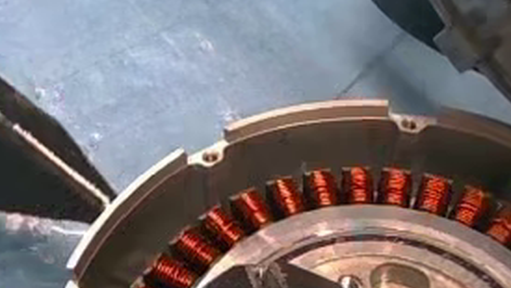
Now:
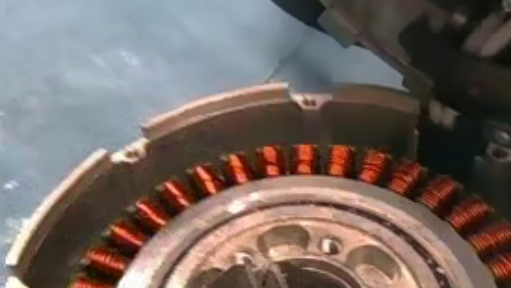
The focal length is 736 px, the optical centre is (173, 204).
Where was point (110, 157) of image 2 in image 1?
[187, 157]
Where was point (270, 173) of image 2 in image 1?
[357, 199]
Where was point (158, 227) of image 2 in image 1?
[231, 243]
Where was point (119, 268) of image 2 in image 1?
[186, 284]
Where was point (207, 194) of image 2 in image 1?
[286, 213]
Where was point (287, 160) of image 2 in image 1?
[375, 185]
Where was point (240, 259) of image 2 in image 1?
out of view
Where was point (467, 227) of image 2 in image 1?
out of view
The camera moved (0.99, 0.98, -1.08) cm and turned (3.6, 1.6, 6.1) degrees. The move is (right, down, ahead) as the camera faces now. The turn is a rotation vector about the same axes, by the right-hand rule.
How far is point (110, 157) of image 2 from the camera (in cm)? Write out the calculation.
In image 1: (187, 157)
Lens distortion: small
Corrected for the turn = (187, 157) rotated by (-3.6, -1.6, -6.1) degrees = (164, 203)
Parallax in x = 164 - 110 = 54 px
Pixels from centre = 164 - 173 = -9 px
Depth = (focal length × move right - pixels from centre × move ahead) / parallax = (736 × 0.99 - (-9) × (-1.08)) / 54 = (728.64 - 9.72) / 54 = 718.92 / 54 = 13.3 cm
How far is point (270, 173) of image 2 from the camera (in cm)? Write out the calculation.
In image 1: (357, 199)
Lens distortion: small
Corrected for the turn = (357, 199) rotated by (-3.6, -1.6, -6.1) degrees = (336, 227)
Parallax in x = 336 - 270 = 66 px
Pixels from centre = 336 - 173 = 163 px
Depth = (focal length × move right - pixels from centre × move ahead) / parallax = (736 × 0.99 - 163 × (-1.08)) / 66 = (728.64 - (-176.04)) / 66 = 904.68 / 66 = 13.7 cm
